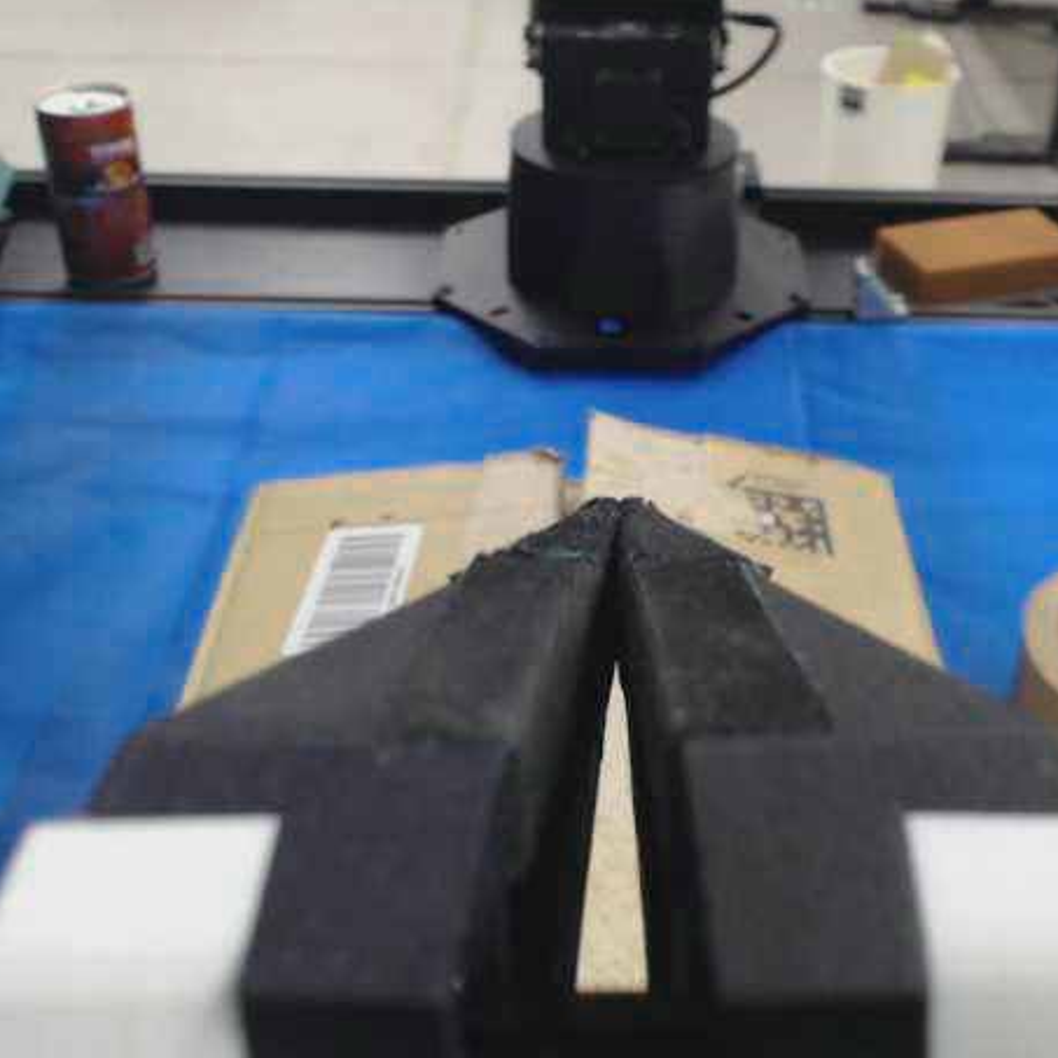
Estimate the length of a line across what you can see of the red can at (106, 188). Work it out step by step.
Actual size ≈ 5.1 cm
Edge pixels: (51, 197), (145, 182)
Size in pixels = √((145 − 51)² + (197 − 182)²) = 95 px
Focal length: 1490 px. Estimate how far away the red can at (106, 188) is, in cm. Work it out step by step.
Distance = focal length × actual size / size in pixels = 1490 × 5.1 / 95 = 80.0 cm
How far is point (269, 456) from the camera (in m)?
0.661
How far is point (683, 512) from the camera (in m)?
0.463
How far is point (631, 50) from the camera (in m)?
0.711
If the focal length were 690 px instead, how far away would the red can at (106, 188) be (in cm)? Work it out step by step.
Distance = focal length × actual size / size in pixels = 690 × 5.1 / 95 = 37.0 cm
